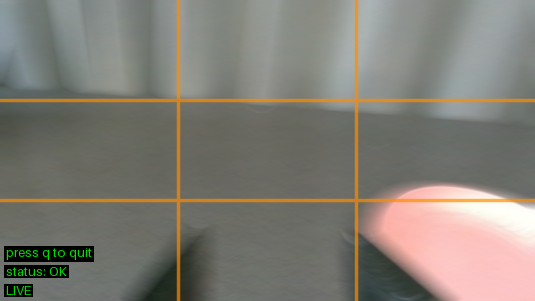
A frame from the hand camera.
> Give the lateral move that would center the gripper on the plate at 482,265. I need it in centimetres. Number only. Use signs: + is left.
-23.8
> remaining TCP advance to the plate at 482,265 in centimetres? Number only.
22.4
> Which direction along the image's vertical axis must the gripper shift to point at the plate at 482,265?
down
